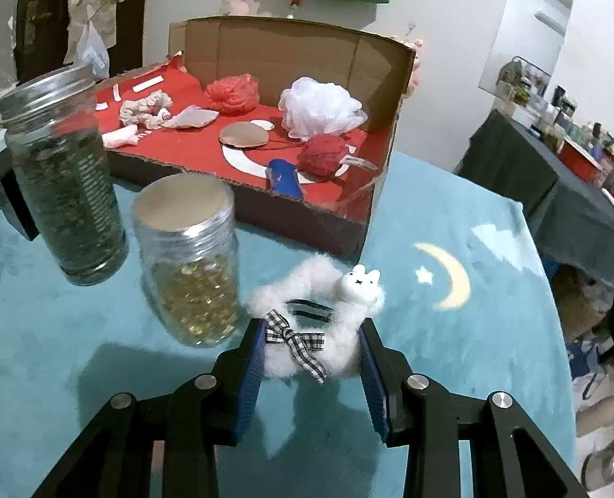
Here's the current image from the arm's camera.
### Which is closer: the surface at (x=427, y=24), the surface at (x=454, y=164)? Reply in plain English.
The surface at (x=427, y=24) and the surface at (x=454, y=164) differ in depth, and the closer of them is the surface at (x=427, y=24).

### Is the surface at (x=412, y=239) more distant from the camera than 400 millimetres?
No

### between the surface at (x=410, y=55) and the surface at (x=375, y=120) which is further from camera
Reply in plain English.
In this photo, of the surface at (x=410, y=55) and the surface at (x=375, y=120), the more distant one is the surface at (x=375, y=120).

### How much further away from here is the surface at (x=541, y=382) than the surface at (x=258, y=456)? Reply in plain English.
The camera's distance to the surface at (x=541, y=382) is greater than its distance to the surface at (x=258, y=456) by 37 millimetres.

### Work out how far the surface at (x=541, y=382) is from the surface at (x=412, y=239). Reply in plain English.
Measured point to point, the surface at (x=541, y=382) and the surface at (x=412, y=239) are 160 millimetres apart.

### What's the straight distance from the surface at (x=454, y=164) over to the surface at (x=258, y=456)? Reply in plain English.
The surface at (x=454, y=164) and the surface at (x=258, y=456) sit about 1334 millimetres from each other.

